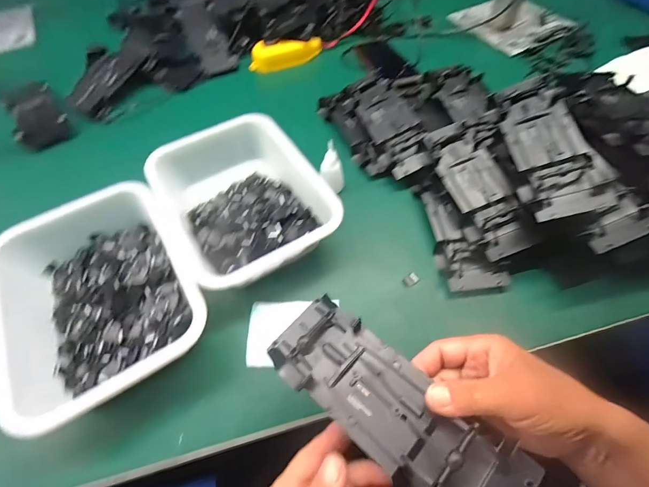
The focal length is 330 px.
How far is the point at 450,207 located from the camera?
1.445 feet

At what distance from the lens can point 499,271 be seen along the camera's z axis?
39.4cm

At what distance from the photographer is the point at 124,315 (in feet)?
1.265

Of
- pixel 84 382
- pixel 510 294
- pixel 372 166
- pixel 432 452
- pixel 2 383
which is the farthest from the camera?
pixel 372 166

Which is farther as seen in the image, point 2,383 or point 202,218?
point 202,218

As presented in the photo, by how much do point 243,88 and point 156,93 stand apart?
0.159 meters

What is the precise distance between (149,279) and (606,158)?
550 millimetres

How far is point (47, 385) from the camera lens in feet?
1.079

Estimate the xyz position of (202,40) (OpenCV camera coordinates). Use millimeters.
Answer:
(-239, -401, 666)

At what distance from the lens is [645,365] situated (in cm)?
81.9

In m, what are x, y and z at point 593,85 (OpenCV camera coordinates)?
(0.354, -0.207, 0.439)

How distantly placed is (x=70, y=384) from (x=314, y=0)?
2.628 feet

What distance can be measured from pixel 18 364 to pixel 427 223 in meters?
0.466

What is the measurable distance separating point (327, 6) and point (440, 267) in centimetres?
63.1

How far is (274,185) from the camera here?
19.32 inches

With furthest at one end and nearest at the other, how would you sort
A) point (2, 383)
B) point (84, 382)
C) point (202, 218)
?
point (202, 218) → point (84, 382) → point (2, 383)

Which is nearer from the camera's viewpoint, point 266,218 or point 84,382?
point 84,382

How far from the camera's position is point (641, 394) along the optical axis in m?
0.818

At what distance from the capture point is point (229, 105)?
2.133 feet

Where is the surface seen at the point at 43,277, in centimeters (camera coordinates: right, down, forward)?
(-34.5, 4.2, 41.4)

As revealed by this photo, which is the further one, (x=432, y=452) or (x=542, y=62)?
(x=542, y=62)

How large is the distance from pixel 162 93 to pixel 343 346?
601 mm

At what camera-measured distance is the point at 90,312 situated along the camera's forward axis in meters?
0.384
